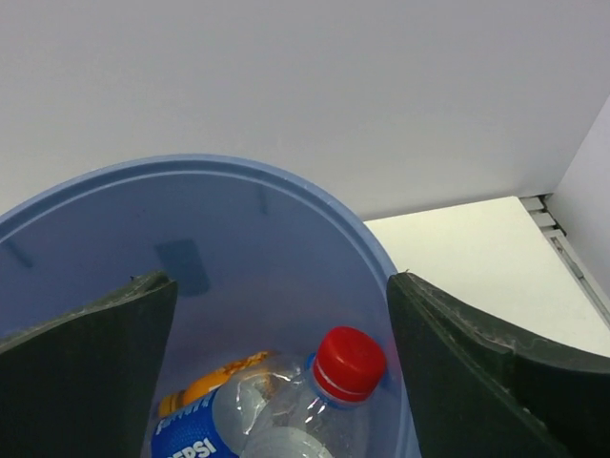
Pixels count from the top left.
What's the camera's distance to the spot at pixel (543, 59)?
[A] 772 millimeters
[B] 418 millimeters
[B] 418 millimeters

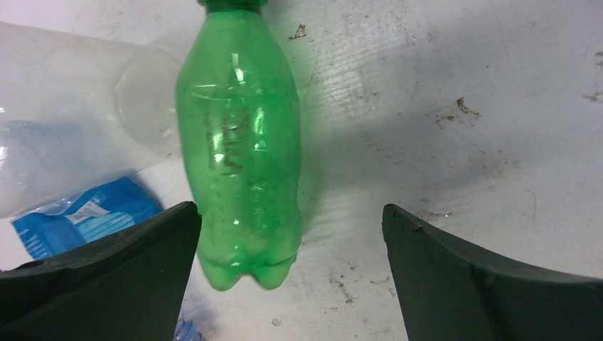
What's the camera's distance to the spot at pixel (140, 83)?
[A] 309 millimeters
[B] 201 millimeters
[B] 201 millimeters

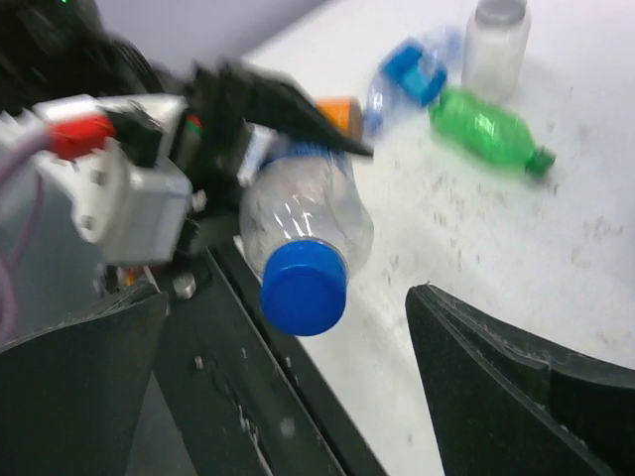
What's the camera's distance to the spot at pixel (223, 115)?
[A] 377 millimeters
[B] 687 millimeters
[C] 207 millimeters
[C] 207 millimeters

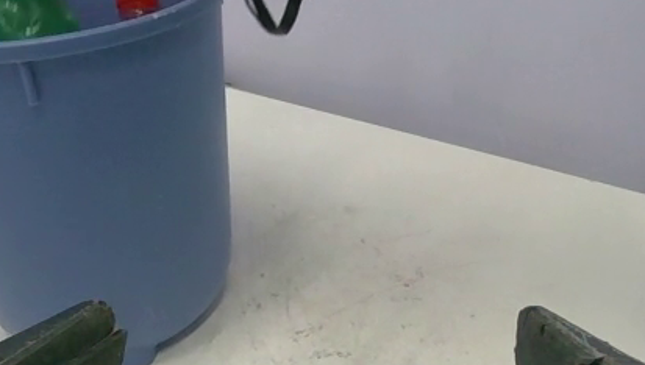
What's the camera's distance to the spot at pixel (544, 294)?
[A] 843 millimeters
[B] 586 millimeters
[B] 586 millimeters

